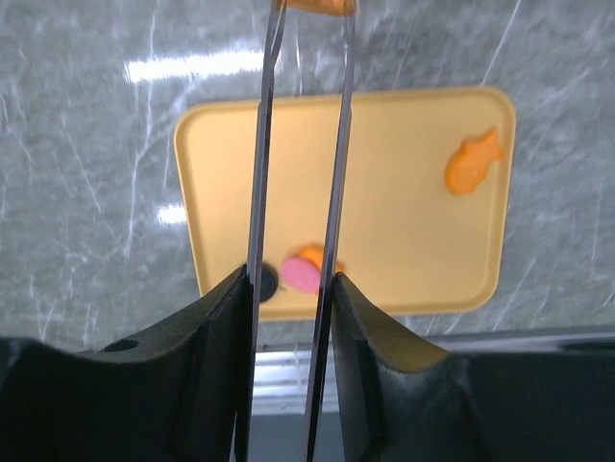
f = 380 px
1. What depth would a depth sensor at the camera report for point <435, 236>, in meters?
~0.378 m
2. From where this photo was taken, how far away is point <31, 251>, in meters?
~0.396 m
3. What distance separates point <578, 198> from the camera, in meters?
~0.365 m
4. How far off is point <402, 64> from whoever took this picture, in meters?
~0.328 m
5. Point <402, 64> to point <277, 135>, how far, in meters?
~0.126 m
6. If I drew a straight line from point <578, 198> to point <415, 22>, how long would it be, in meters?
~0.232 m
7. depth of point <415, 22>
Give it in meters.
~0.317 m
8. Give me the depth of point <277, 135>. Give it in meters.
~0.348 m
